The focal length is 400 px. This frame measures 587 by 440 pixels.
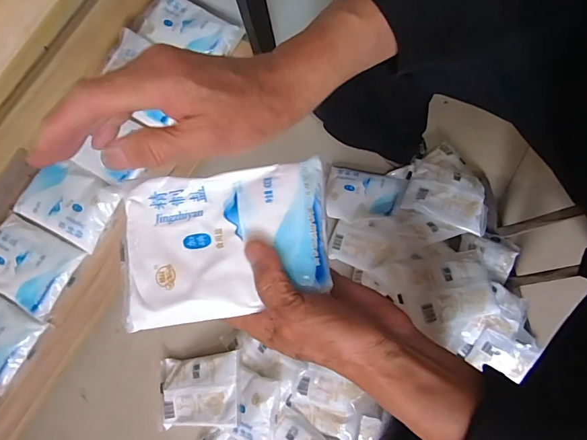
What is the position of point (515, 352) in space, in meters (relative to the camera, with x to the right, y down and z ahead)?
(0.360, 0.215, 0.622)

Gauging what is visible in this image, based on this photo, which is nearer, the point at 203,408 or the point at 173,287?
the point at 173,287

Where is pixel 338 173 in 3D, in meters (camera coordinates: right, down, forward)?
(0.086, -0.088, 0.758)

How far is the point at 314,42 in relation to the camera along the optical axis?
25.4cm

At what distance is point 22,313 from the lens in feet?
2.150

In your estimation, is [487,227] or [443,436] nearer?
[443,436]

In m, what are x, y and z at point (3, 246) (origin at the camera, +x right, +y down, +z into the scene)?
(-0.444, 0.041, 0.667)

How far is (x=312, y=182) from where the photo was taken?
0.298m

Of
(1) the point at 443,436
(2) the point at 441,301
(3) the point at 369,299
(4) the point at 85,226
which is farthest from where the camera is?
(4) the point at 85,226

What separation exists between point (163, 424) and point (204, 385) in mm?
102

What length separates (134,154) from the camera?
239 mm

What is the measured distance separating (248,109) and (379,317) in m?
0.160

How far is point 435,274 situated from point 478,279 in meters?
0.072

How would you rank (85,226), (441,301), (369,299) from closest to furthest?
1. (369,299)
2. (441,301)
3. (85,226)

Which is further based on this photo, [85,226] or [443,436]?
[85,226]

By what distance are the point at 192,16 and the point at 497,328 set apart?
721mm

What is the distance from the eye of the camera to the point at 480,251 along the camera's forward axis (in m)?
0.669

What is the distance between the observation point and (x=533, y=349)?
618 millimetres

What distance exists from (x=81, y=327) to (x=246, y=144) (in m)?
0.558

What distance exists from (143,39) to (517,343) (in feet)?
2.596

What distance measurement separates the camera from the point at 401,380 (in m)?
0.245

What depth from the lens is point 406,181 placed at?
0.746 metres

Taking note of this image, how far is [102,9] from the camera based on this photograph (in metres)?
0.716
